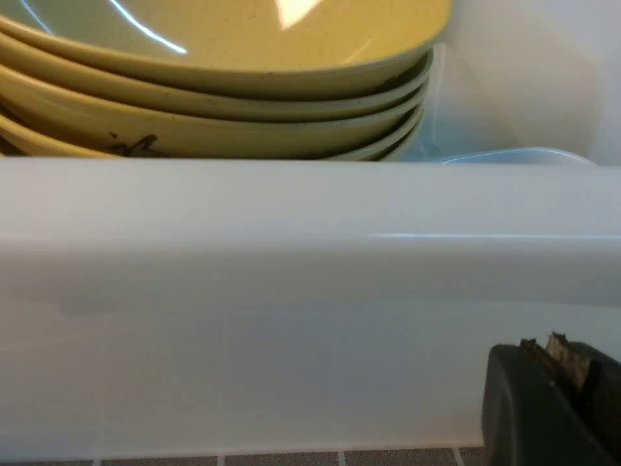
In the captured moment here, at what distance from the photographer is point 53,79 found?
0.188 m

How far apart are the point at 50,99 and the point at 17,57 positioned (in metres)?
0.017

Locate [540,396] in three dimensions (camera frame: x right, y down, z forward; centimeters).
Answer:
(3.4, 2.4, 8.6)

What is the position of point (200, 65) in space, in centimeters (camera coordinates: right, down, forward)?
(-3.4, -5.1, 18.0)

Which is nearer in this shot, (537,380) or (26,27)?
(537,380)

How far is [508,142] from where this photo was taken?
446 mm

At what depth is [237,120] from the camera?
0.190m

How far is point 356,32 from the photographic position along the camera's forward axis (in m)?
0.307

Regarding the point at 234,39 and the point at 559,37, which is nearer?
the point at 234,39

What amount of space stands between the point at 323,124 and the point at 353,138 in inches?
0.73

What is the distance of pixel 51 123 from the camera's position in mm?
200

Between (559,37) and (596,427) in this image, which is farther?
(559,37)

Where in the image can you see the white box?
[316,226]

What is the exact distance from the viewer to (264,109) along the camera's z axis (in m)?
0.188

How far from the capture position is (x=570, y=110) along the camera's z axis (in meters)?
0.380

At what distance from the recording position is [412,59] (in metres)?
0.217
